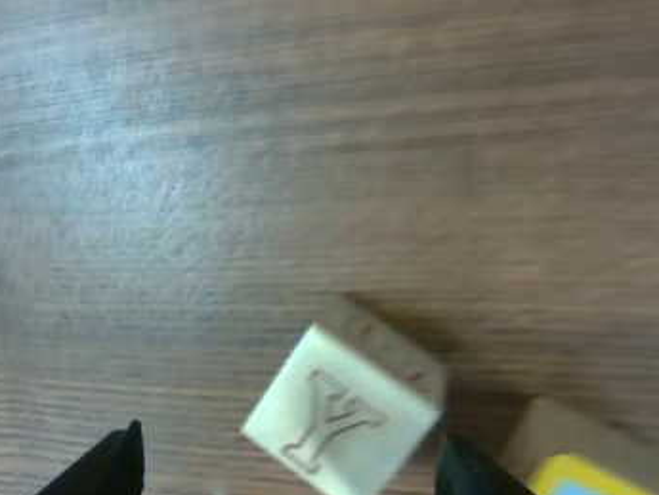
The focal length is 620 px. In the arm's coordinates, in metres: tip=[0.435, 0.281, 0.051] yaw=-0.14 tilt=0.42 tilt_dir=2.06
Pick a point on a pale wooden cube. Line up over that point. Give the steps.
Pale wooden cube: pixel (346, 413)
Going straight down, the gripper lands at: (331, 386)
Error right in the picture ~ 0.003 m
Error up in the picture ~ -0.006 m
Picture right, in the arm's axes = (cos(yaw), sin(yaw)) = (cos(-0.14), sin(-0.14)) = (0.990, -0.140)
Picture up, in the arm's axes = (-sin(yaw), cos(yaw)) = (0.140, 0.990)
Move = error right * picture right + error up * picture up = 0.003 * (0.990, -0.140) + (-0.006) * (0.140, 0.990) = (0.002, -0.006) m
New position = tip + move = (0.435, 0.281) + (0.002, -0.006) = (0.437, 0.275) m
Length of the move = sqrt(0.002**2 + (-0.006)**2) = 0.006 m
Lined up before the move (within 0.02 m)? 0.006 < 0.02, so yes
